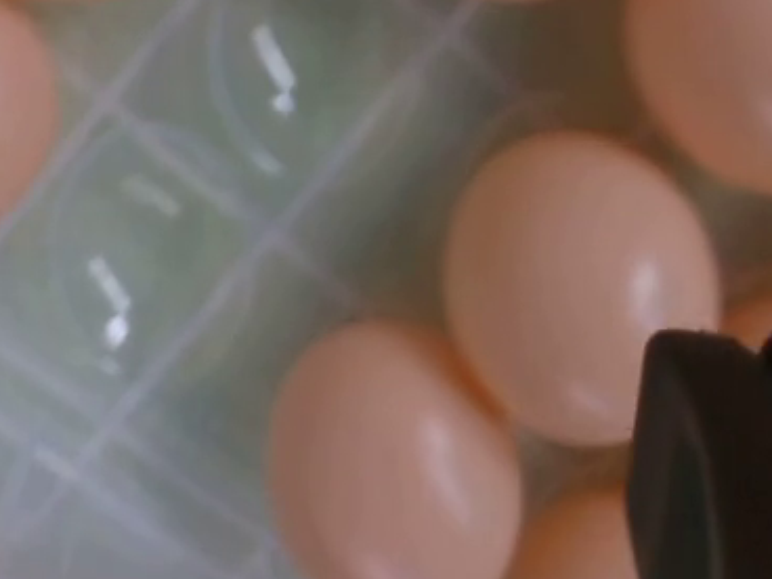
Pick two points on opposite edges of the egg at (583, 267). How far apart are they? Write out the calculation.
Actual span ≈ 4.6 cm
Opposite edges: (487, 390), (660, 170)
Span in pixels = √((660 - 487)² + (390 - 170)²) = 280 px
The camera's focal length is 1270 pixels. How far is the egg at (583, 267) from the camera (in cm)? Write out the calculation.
Distance from the camera = focal length × actual span / span in pixels = 1270 × 4.6 / 280 = 20.9 cm
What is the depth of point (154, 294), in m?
0.240
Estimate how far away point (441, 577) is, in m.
0.209
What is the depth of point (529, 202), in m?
0.207
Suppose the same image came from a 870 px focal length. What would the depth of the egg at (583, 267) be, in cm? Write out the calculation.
Distance from the camera = focal length × actual span / span in pixels = 870 × 4.6 / 280 = 14.3 cm
